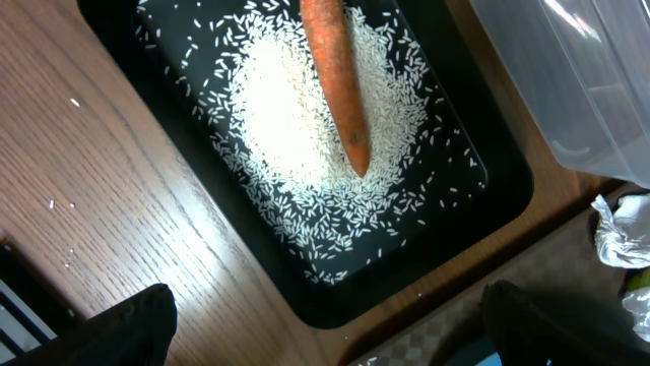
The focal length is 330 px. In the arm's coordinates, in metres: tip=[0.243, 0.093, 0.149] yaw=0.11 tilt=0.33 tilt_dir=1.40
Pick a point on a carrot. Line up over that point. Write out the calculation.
Carrot: at (346, 103)
Spot straight below the gripper: (307, 198)
Offset right in the picture ≈ 0.027 m
Offset up in the picture ≈ 0.068 m
Picture right, in the arm's axes = (cos(yaw), sin(yaw)) = (cos(0.11), sin(0.11)) = (0.994, 0.110)
Picture up, in the arm's axes = (-sin(yaw), cos(yaw)) = (-0.110, 0.994)
Move = offset right × picture right + offset up × picture up = 0.027 × (0.994, 0.110) + 0.068 × (-0.110, 0.994) = (0.019, 0.071) m
New position = tip + move = (0.243, 0.093) + (0.019, 0.071) = (0.262, 0.164) m
Distance to move = √(0.019² + 0.071²) = 0.073 m
Lined up before moving (within 0.02 m)? 0.073 ≥ 0.02, so no
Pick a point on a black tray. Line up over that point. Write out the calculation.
Black tray: at (326, 305)
Spot straight below the gripper: (307, 198)
Offset right in the picture ≈ 0.014 m
Offset up in the picture ≈ -0.081 m
Picture right, in the arm's axes = (cos(yaw), sin(yaw)) = (cos(0.11), sin(0.11)) = (0.994, 0.110)
Picture up, in the arm's axes = (-sin(yaw), cos(yaw)) = (-0.110, 0.994)
Move = offset right × picture right + offset up × picture up = 0.014 × (0.994, 0.110) + (-0.081) × (-0.110, 0.994) = (0.023, -0.079) m
New position = tip + move = (0.243, 0.093) + (0.023, -0.079) = (0.266, 0.014) m
Distance to move = √(0.023² + (-0.079)²) = 0.082 m
Lined up before moving (within 0.02 m)? 0.082 ≥ 0.02, so no
